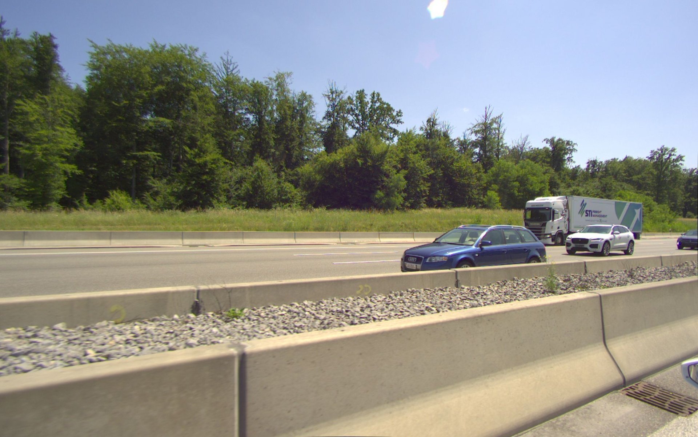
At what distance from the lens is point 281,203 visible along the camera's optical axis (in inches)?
1813

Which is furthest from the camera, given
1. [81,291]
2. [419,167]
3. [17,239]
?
[419,167]

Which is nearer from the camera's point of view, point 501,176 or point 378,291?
point 378,291

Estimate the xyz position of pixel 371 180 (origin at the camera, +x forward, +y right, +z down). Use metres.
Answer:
(47.19, 2.65, -5.13)

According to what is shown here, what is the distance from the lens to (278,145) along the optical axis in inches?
2683

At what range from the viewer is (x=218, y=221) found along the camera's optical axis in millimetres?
27492

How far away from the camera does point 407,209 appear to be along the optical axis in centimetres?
4581

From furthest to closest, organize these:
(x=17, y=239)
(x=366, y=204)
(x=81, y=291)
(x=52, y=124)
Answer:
(x=366, y=204) → (x=52, y=124) → (x=17, y=239) → (x=81, y=291)

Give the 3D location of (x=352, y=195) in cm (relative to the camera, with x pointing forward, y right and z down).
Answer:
(5148, 3, -356)

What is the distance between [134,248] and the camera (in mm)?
17442

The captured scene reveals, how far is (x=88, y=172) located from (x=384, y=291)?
6964 cm

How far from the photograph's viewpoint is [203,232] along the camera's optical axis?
854 inches

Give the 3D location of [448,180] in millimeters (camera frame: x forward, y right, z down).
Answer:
(64637, 17499, -7082)

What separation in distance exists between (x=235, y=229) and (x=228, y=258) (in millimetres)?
9707

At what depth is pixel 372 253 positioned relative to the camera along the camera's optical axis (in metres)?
16.5

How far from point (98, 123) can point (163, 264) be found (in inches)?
2199

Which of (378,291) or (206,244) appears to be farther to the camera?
(206,244)

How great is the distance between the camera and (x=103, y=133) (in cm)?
6100

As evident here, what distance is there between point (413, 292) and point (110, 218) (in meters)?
30.6

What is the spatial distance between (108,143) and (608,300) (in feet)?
213

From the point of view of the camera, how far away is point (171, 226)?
84.2ft

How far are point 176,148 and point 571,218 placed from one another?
65.7 metres

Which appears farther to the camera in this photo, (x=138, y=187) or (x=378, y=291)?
(x=138, y=187)
